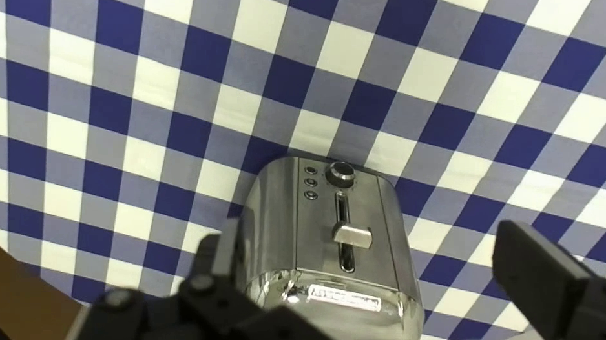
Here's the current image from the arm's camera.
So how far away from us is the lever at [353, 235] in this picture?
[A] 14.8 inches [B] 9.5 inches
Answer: A
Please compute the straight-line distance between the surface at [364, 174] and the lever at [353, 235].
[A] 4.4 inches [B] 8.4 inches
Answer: A
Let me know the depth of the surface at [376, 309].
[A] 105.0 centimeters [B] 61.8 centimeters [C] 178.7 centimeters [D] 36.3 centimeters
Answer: D
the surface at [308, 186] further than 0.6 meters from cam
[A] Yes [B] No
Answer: B
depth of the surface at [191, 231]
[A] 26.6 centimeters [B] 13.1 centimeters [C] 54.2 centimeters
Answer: C
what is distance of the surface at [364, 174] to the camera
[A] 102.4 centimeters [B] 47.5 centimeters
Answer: B
